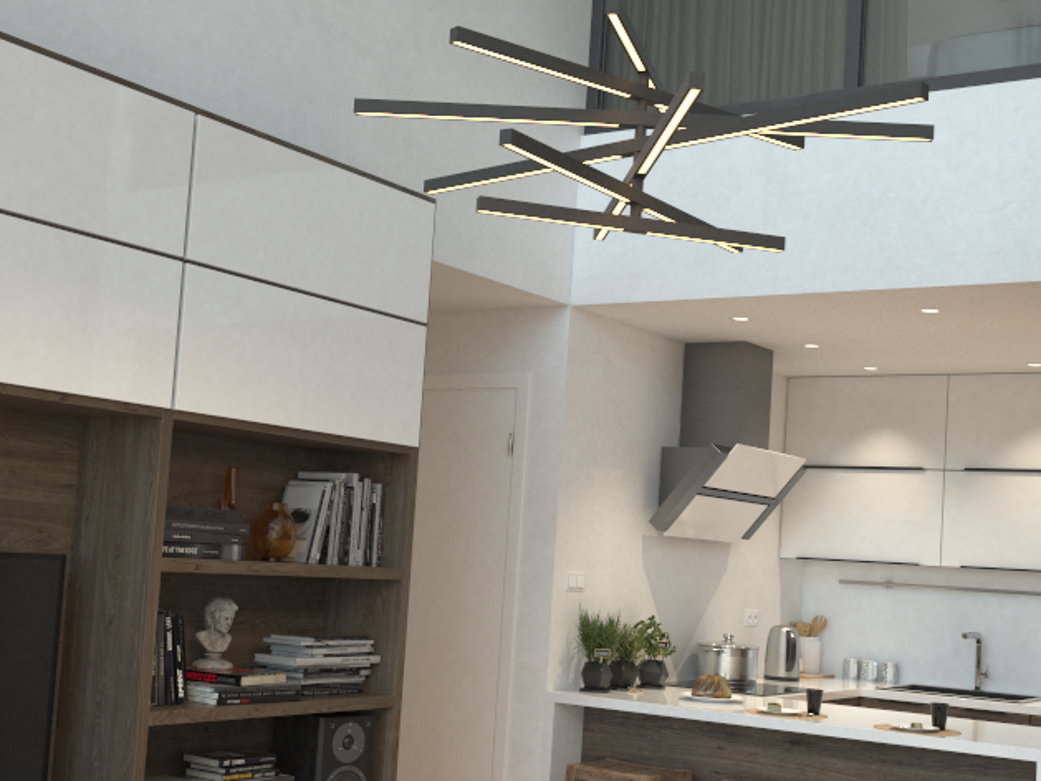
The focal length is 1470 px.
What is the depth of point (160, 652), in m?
3.900
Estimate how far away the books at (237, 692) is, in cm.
416.2
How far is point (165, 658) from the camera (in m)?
3.923
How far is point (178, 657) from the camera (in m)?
3.943
